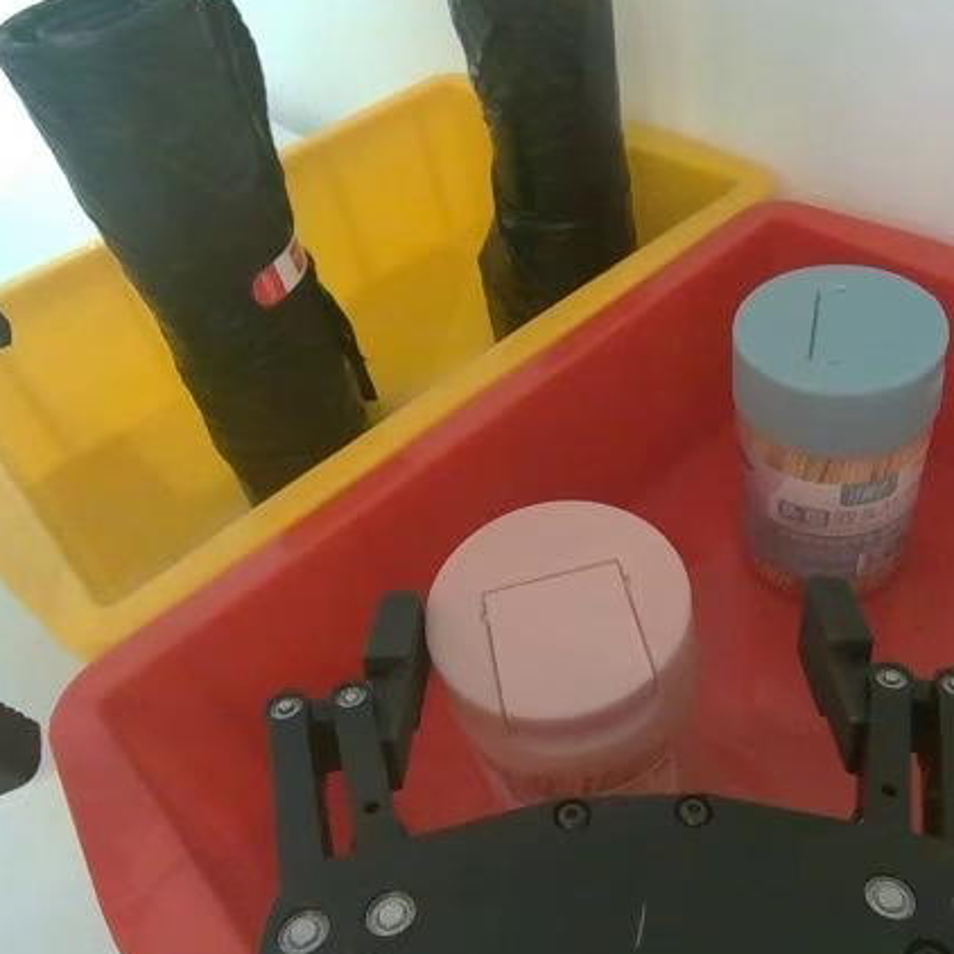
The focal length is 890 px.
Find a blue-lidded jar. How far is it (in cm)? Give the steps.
Location: (837, 342)
Opposite edges: (740, 427), (930, 427)
Size in pixels = 930 - 740 = 190 px
Actual size ≈ 4.4 cm
Depth = focal length × actual size / size in pixels = 890 × 4.4 / 190 = 20.6 cm
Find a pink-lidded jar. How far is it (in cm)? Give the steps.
Location: (561, 620)
Opposite edges: (432, 661), (695, 639)
Size in pixels = √((695 - 432)² + (661 - 639)²) = 264 px
Actual size ≈ 5.0 cm
Depth = focal length × actual size / size in pixels = 890 × 5.0 / 264 = 16.9 cm
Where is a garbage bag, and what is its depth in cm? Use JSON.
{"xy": [134, 71], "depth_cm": 18.8}
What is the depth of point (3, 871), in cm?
23.3
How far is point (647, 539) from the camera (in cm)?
17.1
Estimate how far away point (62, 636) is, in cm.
19.3
